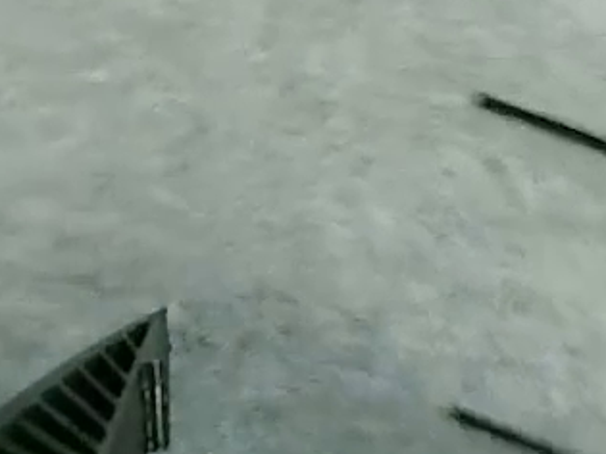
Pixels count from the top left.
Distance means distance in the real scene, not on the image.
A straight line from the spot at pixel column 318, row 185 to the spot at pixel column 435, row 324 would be 6 centimeters long.
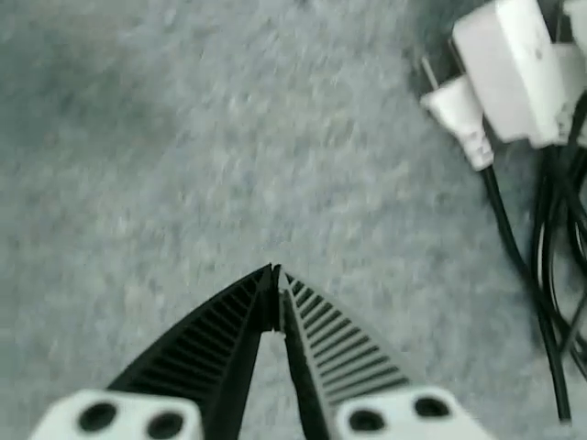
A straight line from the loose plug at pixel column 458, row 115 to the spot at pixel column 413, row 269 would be 7 centimeters long.
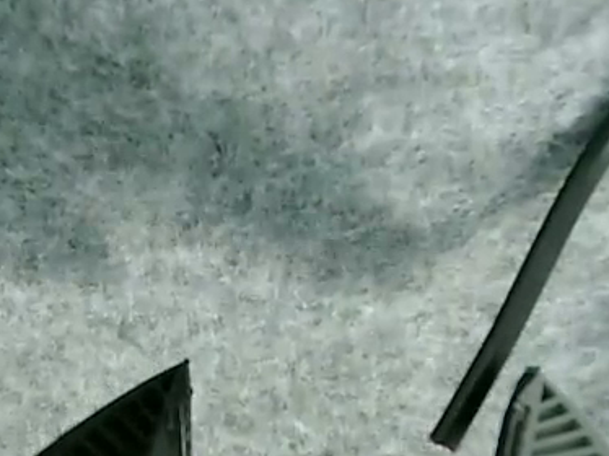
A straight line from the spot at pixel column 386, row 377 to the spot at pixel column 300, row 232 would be 4 centimeters long.
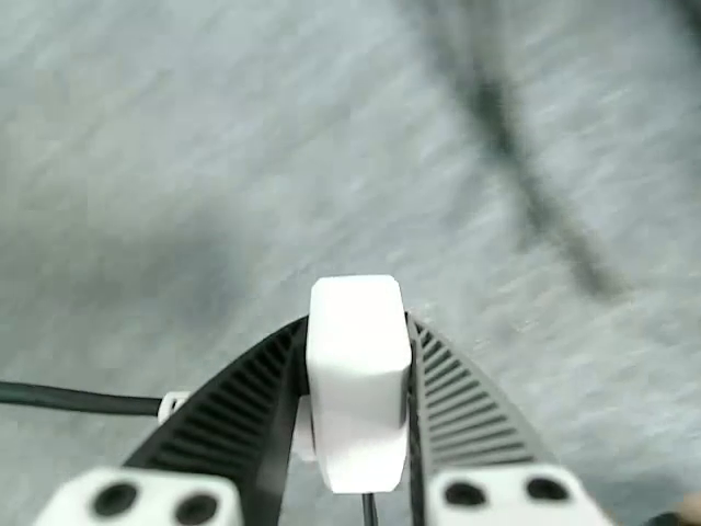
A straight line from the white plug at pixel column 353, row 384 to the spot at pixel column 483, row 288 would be 10 centimeters long.
